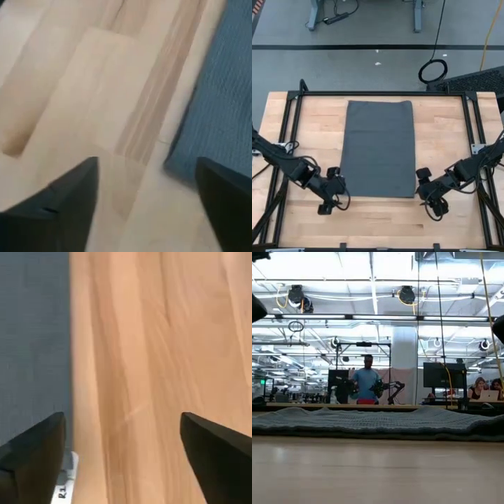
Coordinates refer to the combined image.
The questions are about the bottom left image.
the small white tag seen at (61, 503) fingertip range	10.4 centimeters
